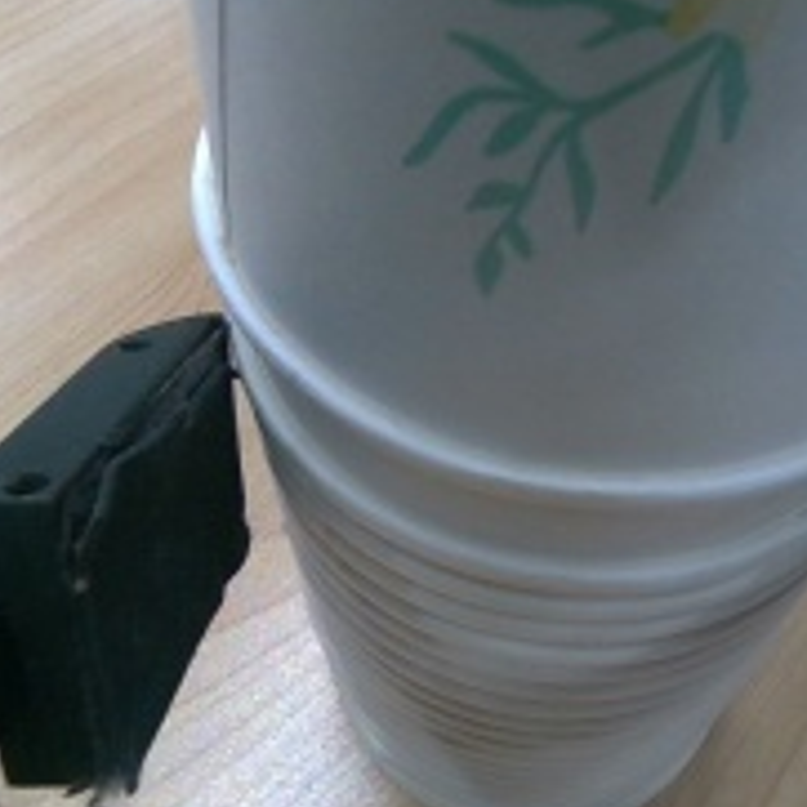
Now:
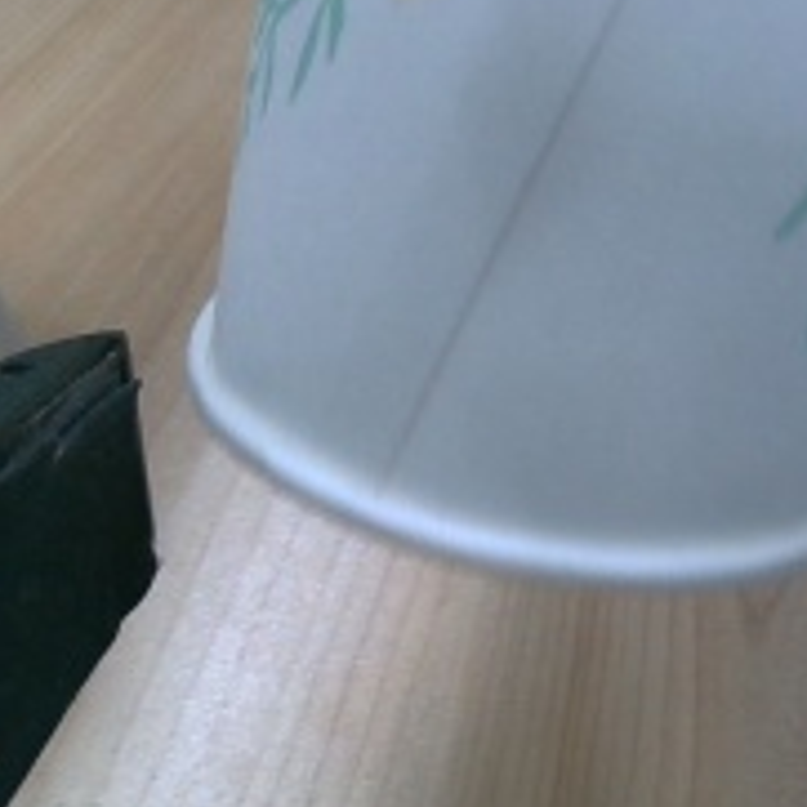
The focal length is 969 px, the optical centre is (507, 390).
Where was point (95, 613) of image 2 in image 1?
on the gripper
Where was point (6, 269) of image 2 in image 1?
hidden
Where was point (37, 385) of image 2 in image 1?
on the gripper
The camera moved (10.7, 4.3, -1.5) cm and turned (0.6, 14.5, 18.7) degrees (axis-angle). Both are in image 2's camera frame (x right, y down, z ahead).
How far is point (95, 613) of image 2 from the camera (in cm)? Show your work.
Same point in image 1: it moves with the camera, so can't triangulate
Depth ~ 7.9 cm
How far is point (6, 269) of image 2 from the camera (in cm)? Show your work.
Same point in image 1: hidden, so can't triangulate
Depth ~ 21.9 cm
